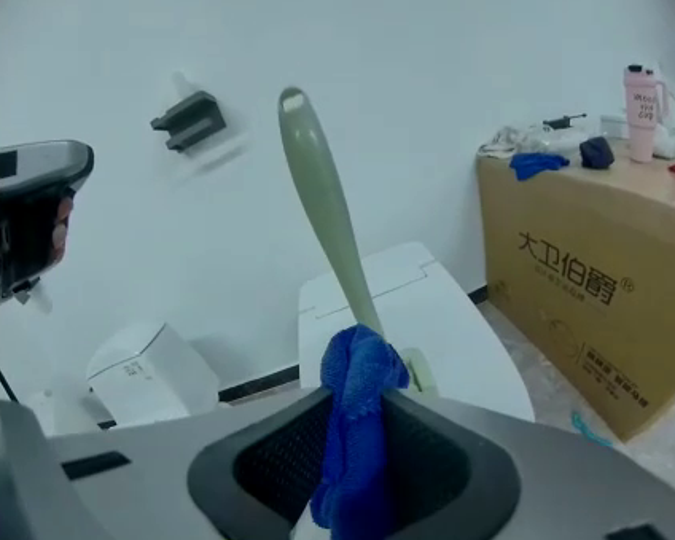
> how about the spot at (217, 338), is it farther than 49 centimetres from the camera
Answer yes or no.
yes
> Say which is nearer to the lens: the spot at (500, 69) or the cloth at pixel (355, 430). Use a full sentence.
When the spot at (500, 69) and the cloth at pixel (355, 430) are compared by distance to the camera, the closer is the cloth at pixel (355, 430).
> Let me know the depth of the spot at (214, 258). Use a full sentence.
The camera's distance to the spot at (214, 258) comes out to 75.2 centimetres.
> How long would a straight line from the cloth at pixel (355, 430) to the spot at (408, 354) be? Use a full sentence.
Measured point to point, the cloth at pixel (355, 430) and the spot at (408, 354) are 22.3 centimetres apart.
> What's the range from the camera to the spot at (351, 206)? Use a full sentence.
From where the picture was taken, the spot at (351, 206) is about 73.7 centimetres away.
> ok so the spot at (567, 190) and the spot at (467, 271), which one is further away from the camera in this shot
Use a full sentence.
Between the spot at (567, 190) and the spot at (467, 271), the one lying at greater depth is the spot at (467, 271).
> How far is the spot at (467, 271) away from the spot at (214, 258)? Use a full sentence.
The spot at (467, 271) and the spot at (214, 258) are 95.3 centimetres apart.
